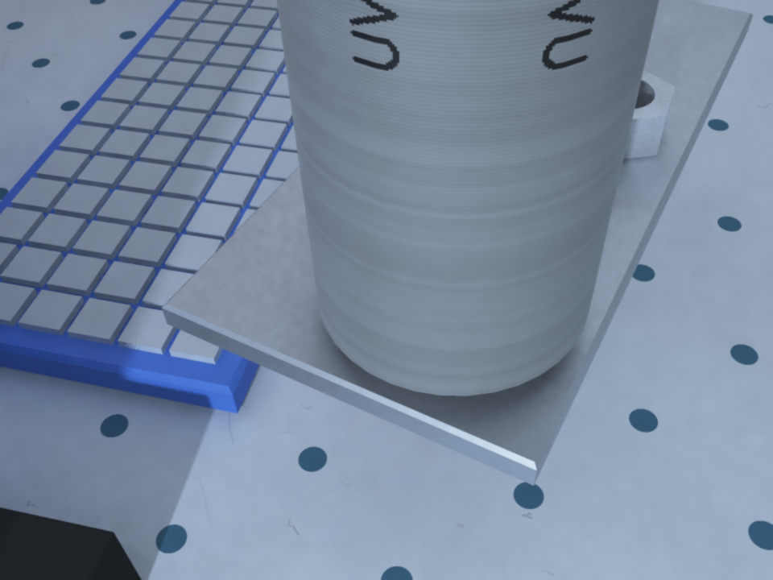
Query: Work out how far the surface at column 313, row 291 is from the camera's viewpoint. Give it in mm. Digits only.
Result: 198
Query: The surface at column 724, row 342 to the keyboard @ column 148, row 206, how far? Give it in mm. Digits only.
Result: 224
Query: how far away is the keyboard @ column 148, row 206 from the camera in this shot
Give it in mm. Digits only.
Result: 327
